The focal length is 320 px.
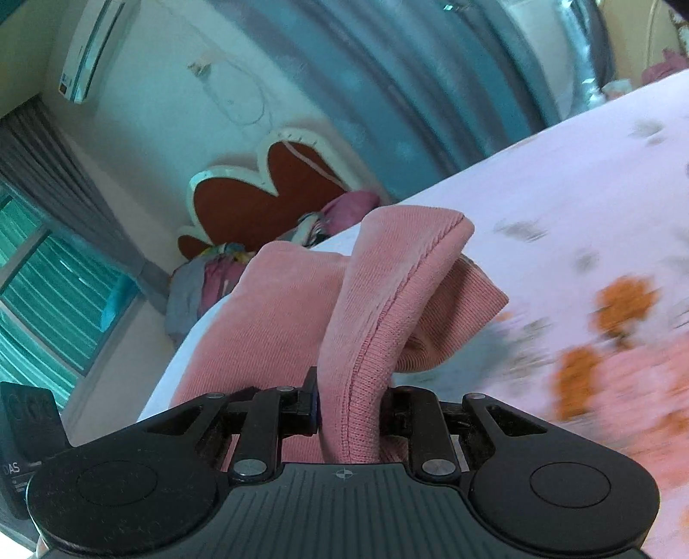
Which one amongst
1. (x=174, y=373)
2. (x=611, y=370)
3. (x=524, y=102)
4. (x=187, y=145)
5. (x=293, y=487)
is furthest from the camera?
(x=187, y=145)

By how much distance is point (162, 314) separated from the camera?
2010mm

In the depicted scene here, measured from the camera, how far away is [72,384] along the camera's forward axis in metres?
1.446

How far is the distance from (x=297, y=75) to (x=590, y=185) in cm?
115.9

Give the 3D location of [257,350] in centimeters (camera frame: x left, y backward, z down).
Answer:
(4.1, -15.1, 2.5)

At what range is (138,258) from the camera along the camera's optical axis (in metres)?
1.844

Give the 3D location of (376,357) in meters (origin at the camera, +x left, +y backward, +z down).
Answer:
(-0.010, -0.094, 0.017)

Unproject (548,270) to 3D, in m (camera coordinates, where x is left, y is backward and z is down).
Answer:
(-0.164, -0.215, -0.022)

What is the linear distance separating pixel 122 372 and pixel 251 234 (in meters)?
1.252

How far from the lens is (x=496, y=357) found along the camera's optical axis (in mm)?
205

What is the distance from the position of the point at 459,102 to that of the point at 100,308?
2.615m

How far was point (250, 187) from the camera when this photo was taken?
151.2 centimetres

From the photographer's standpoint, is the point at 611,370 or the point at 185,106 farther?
the point at 185,106

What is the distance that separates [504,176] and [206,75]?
145.3 centimetres

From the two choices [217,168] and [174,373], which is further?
[217,168]

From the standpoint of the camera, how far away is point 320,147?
127.7cm

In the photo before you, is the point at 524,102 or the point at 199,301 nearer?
the point at 524,102

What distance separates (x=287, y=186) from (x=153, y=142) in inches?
36.00

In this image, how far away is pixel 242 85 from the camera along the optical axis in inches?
45.54

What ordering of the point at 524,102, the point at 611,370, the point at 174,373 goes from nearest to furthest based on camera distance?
the point at 611,370 < the point at 174,373 < the point at 524,102

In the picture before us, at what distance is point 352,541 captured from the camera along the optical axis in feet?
0.135

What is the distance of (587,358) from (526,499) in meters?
0.160

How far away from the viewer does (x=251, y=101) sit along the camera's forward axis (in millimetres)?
1207
